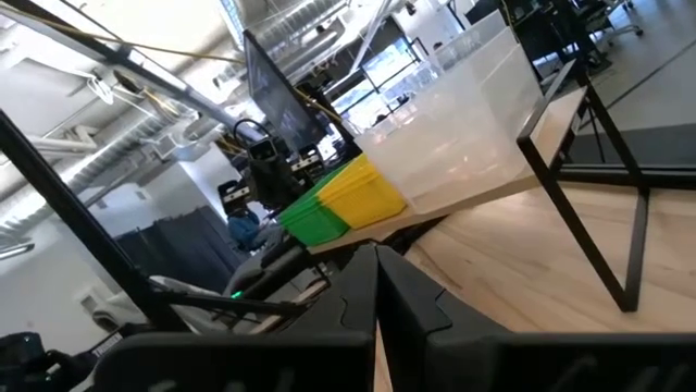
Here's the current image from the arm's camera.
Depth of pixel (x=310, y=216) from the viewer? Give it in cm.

53.0

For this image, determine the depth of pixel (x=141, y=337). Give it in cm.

3.4

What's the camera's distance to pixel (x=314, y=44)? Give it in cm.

455.0

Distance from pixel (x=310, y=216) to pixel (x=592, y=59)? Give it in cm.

421.0

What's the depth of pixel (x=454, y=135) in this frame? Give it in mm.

305

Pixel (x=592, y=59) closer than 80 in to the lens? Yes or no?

no

